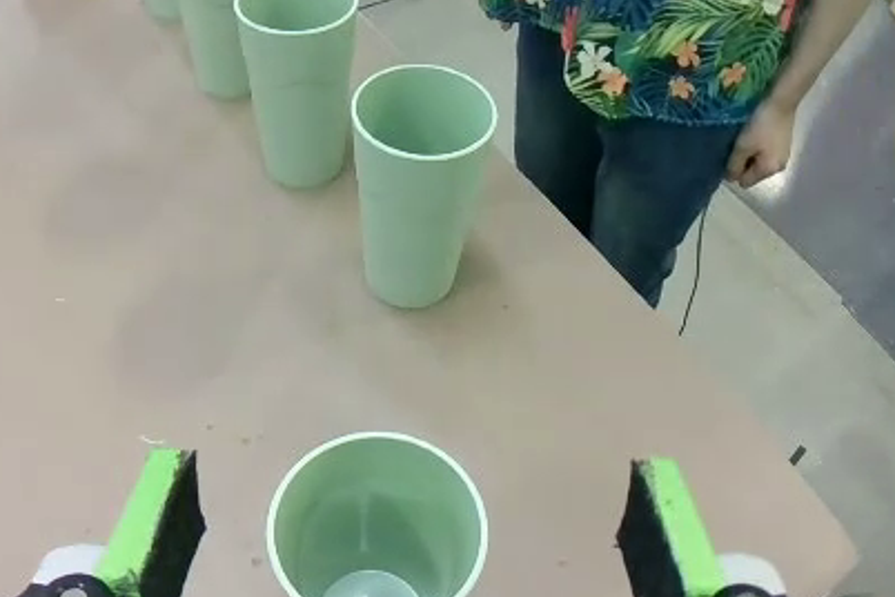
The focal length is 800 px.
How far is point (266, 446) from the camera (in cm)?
50.2
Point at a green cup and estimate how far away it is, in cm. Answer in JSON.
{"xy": [426, 119], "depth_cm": 52.3}
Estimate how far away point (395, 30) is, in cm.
234.0
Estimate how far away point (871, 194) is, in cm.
197.6
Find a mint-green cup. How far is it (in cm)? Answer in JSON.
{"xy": [301, 148], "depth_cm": 61.8}
